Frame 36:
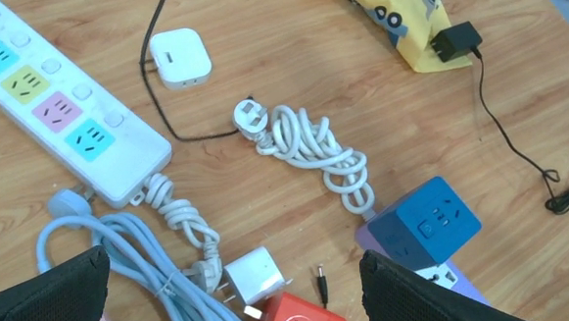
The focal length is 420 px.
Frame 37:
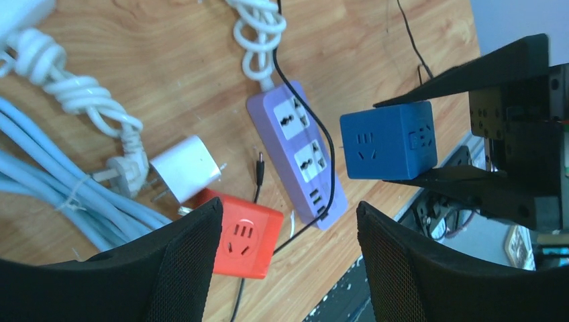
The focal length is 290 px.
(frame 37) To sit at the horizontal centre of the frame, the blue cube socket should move left.
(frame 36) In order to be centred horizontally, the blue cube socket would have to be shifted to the left.
